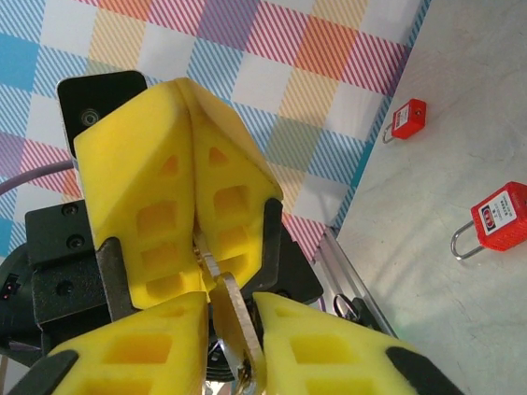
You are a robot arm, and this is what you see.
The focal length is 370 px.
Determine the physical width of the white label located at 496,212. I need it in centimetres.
2.8 centimetres, roughly.
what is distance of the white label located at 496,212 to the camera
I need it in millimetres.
Estimated at 294 millimetres.
